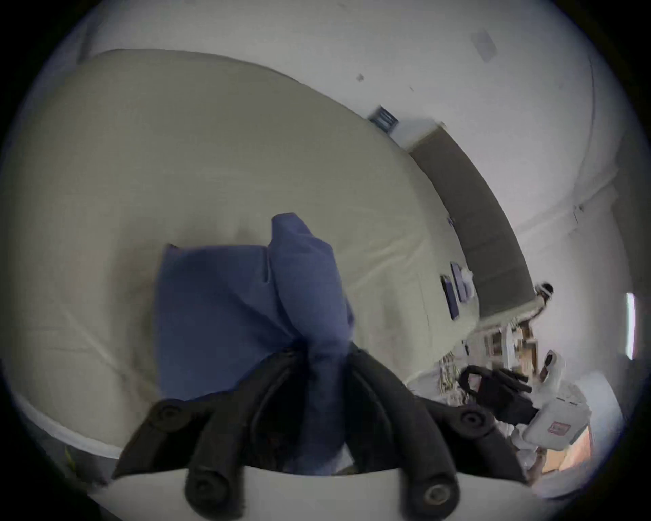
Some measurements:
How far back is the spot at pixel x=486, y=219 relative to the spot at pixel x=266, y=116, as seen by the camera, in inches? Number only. 13.8
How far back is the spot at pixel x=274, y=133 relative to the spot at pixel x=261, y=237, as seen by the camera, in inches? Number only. 3.8
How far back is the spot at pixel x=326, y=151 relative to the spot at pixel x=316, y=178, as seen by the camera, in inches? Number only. 2.8
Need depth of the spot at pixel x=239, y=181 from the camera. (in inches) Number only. 9.0
